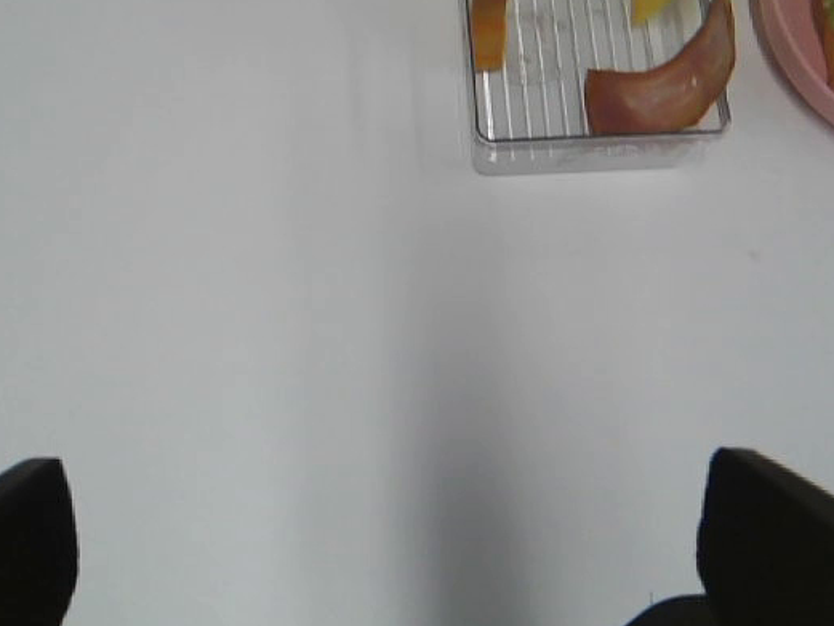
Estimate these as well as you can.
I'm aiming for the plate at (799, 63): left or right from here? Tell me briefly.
Right, that's it.
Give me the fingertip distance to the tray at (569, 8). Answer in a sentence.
The fingertips are 42.9 centimeters from the tray at (569, 8).
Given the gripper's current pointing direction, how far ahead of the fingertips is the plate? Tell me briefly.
36.1 centimeters.
